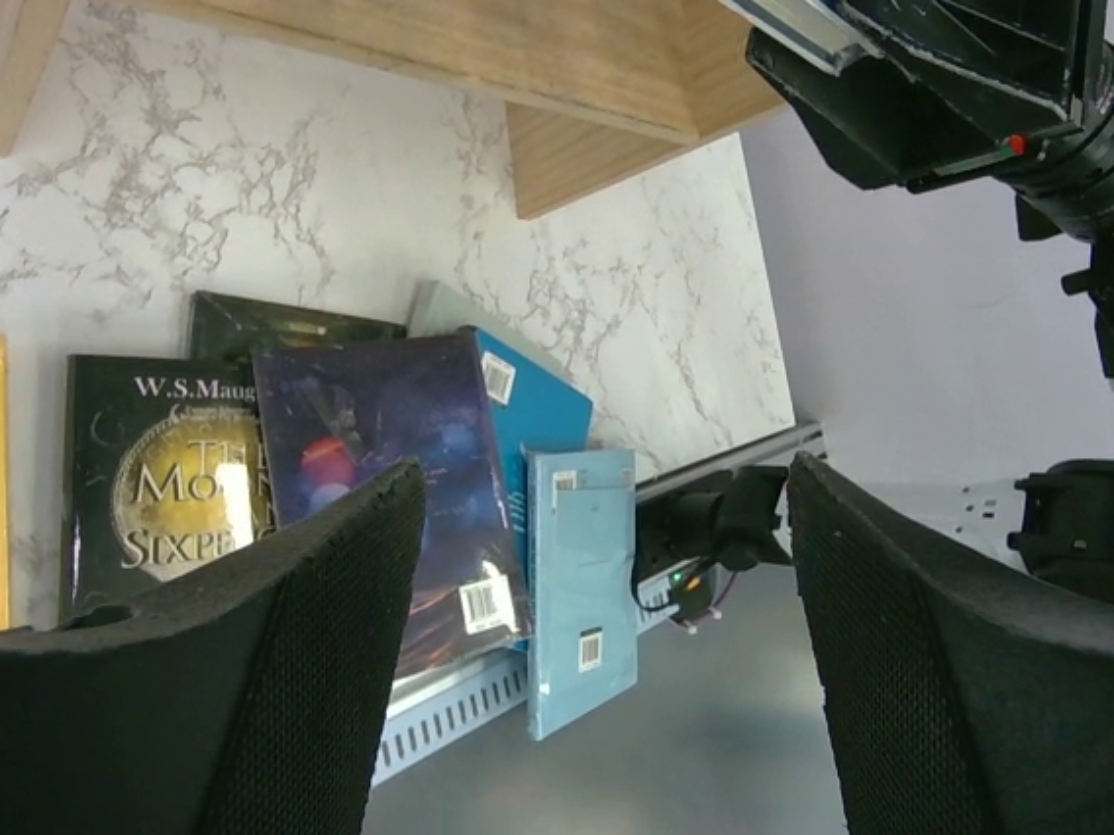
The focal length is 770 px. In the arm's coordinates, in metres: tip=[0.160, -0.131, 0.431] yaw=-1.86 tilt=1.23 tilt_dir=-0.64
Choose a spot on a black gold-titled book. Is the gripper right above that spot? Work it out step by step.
Black gold-titled book: pixel (169, 492)
Going straight down, the gripper lands at: (128, 507)
Error right in the picture ≈ 0.021 m
Error up in the picture ≈ 0.008 m
Picture right, in the arm's axes = (cos(yaw), sin(yaw)) = (cos(-1.86), sin(-1.86)) = (-0.285, -0.958)
Picture up, in the arm's axes = (-sin(yaw), cos(yaw)) = (0.958, -0.285)
Move = error right × picture right + error up × picture up = 0.021 × (-0.285, -0.958) + 0.008 × (0.958, -0.285) = (0.002, -0.022) m
New position = tip + move = (0.160, -0.131) + (0.002, -0.022) = (0.162, -0.153) m
Distance to move = √(0.002² + (-0.022)²) = 0.022 m
Lined up (within 0.02 m)? 0.022 ≥ 0.02, so no
